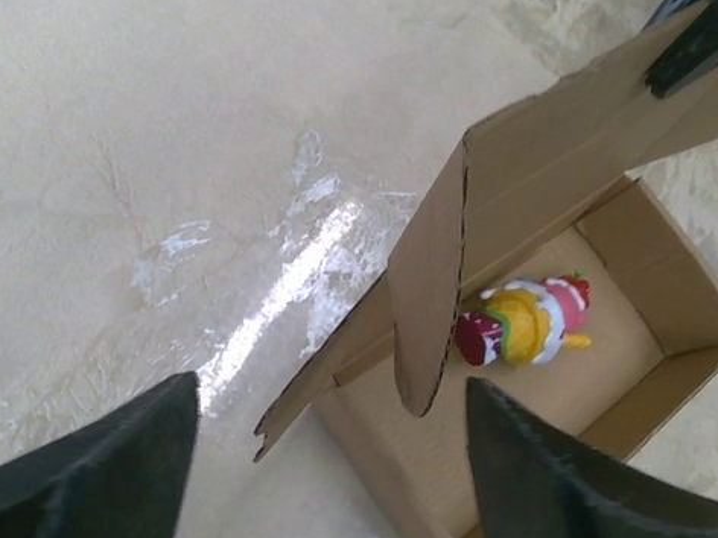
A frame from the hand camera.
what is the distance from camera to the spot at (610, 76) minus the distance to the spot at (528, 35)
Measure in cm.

Approximately -24.6 cm.

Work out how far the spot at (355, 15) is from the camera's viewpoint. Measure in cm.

Roughly 33.9 cm from the viewpoint.

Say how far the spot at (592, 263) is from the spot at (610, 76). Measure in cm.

21.8 cm

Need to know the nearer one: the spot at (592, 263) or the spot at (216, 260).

The spot at (216, 260), it seems.

